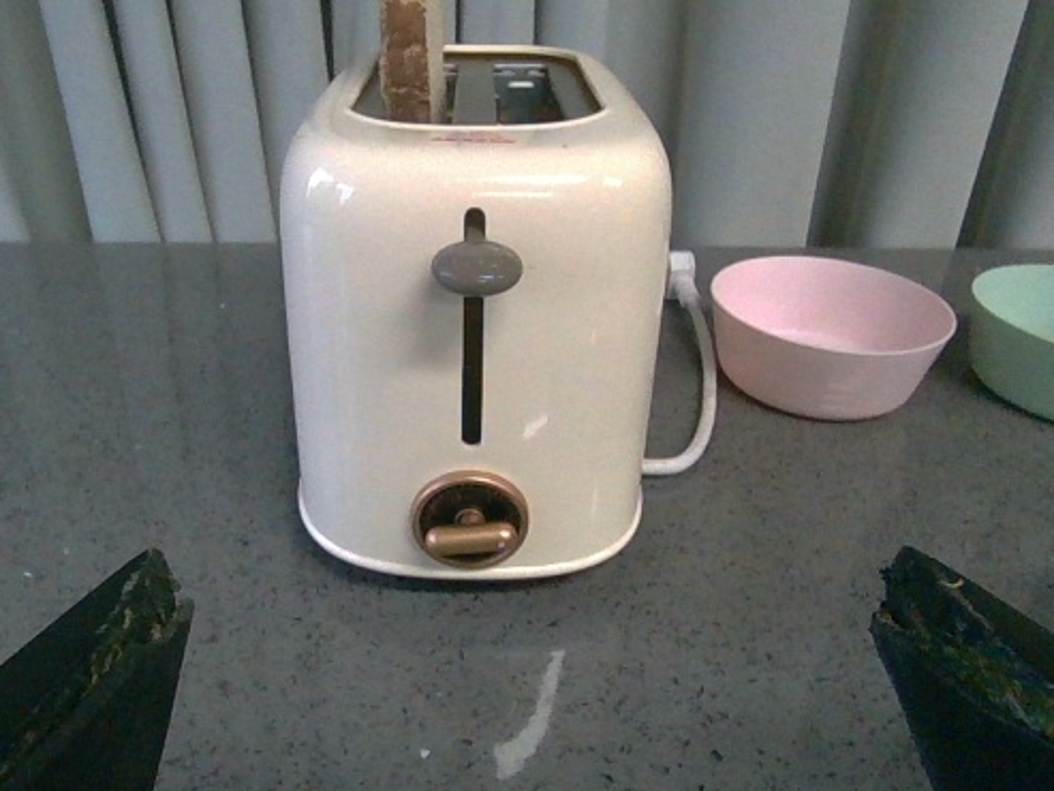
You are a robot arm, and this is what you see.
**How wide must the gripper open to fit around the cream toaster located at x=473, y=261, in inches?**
roughly 4.8 inches

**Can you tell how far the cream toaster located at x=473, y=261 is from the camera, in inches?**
roughly 8.9 inches

